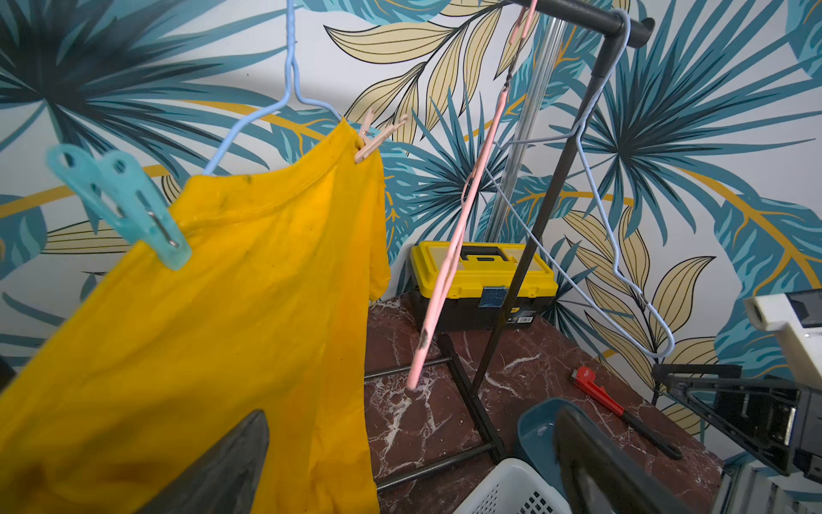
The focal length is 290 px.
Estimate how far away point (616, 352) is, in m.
0.754
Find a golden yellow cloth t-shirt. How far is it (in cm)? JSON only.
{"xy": [184, 348], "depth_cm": 13.5}
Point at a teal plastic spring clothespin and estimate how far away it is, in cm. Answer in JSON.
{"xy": [115, 177], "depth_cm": 9.9}
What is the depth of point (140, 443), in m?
0.123
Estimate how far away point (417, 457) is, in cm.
51.3
